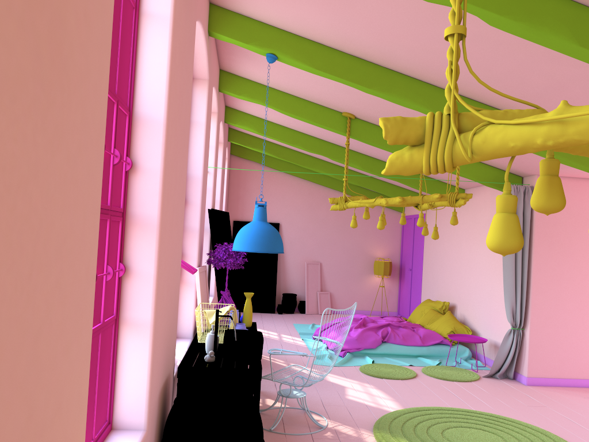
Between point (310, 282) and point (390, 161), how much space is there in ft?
36.5

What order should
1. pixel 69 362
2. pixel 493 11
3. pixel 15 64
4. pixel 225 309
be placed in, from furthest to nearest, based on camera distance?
pixel 225 309, pixel 493 11, pixel 69 362, pixel 15 64

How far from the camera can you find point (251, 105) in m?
8.46

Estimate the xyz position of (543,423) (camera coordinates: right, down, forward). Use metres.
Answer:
(2.70, 2.13, 5.54)

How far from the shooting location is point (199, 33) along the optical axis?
4.77 meters

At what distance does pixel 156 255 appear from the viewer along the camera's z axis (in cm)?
294

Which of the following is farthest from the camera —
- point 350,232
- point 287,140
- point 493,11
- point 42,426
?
point 350,232

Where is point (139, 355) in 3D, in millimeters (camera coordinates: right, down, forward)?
(-887, 735, 2918)

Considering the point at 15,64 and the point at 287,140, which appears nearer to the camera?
the point at 15,64

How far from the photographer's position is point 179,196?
3.66 m

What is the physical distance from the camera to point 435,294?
10.6 meters

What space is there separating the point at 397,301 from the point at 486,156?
12.0 metres

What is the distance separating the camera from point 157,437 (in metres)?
3.30

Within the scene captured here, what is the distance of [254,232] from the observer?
4923 millimetres

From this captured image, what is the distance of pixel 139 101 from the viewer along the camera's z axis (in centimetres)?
294

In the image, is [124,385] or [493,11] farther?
[493,11]

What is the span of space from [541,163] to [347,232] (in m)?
11.4

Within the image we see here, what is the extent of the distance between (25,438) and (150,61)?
2.28 meters

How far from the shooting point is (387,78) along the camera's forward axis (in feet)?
17.1

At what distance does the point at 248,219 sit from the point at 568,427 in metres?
8.68

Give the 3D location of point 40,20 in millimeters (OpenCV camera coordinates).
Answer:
(-572, -464, 1148)

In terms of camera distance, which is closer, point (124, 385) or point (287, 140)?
point (124, 385)

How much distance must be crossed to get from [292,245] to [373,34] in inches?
337
